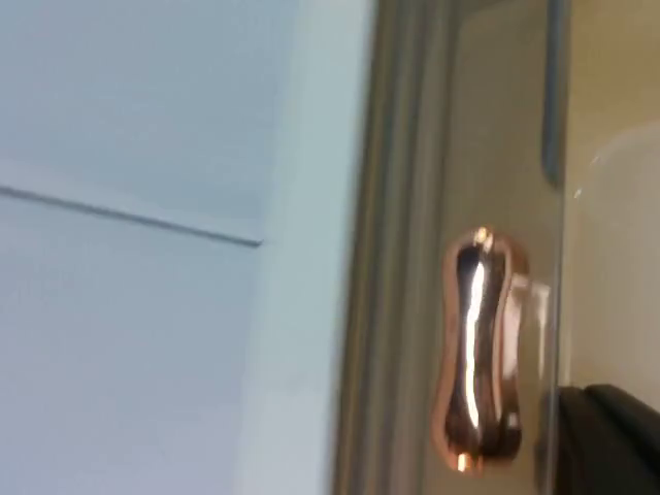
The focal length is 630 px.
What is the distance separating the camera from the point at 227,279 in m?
0.407

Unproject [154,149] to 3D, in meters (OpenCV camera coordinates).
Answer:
(-0.103, -0.063, 0.364)

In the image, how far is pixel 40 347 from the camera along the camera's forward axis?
35.2 cm

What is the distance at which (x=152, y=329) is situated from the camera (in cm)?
38.6

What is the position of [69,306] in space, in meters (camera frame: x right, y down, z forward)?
(-0.148, 0.027, 0.356)

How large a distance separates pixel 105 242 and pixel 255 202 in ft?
0.313

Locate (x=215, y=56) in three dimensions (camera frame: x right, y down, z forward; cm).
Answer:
(-7.0, -11.9, 37.3)

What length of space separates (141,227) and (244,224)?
0.216ft

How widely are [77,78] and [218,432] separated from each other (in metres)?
0.237

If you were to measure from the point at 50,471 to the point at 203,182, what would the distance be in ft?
0.624

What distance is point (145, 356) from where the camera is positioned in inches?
15.24

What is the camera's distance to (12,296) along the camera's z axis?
0.339 metres

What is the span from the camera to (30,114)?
0.326 metres

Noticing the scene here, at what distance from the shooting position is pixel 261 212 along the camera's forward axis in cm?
41.1

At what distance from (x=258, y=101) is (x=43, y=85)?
0.122 meters

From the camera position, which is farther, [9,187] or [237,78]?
[237,78]

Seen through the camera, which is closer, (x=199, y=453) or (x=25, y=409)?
(x=25, y=409)

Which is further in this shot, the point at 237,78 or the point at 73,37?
the point at 237,78

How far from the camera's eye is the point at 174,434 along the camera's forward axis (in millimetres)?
409

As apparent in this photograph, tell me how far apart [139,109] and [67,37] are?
0.050 m

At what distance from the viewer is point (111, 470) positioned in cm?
39.0
